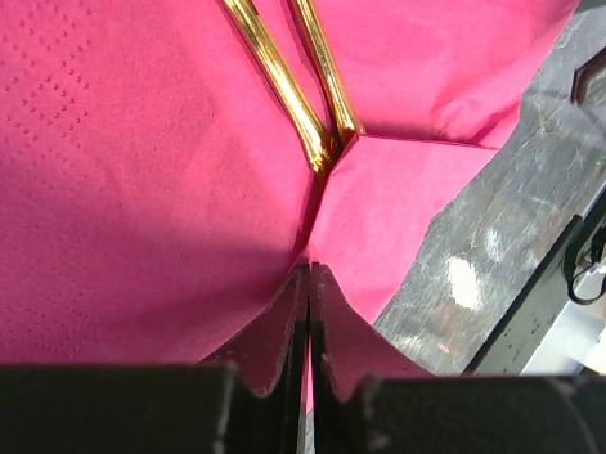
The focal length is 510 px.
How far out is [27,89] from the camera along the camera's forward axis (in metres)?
0.080

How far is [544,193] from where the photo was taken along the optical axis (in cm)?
29.6

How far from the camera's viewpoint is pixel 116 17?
0.084 m

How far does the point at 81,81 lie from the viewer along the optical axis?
0.278ft

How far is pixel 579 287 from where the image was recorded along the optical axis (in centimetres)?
43.7

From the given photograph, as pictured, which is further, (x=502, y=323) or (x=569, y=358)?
(x=569, y=358)

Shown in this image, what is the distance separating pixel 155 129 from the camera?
9.8 centimetres

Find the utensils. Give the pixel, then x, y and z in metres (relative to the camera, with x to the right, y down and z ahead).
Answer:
[281, 70], at (-0.005, -0.034, 0.109)

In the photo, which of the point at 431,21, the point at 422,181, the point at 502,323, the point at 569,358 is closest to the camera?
the point at 431,21

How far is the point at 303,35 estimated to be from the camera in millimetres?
110

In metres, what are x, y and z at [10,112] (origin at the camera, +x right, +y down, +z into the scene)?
(-0.046, -0.018, 0.079)

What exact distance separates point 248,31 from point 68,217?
0.050 metres

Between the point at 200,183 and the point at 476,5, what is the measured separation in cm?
9.8

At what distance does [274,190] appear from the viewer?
12.8 cm

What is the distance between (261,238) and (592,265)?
39.6 cm

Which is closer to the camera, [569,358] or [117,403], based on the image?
[117,403]

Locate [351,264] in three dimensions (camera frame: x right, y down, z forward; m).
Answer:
(0.016, 0.012, 0.161)

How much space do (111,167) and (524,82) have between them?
15.3cm
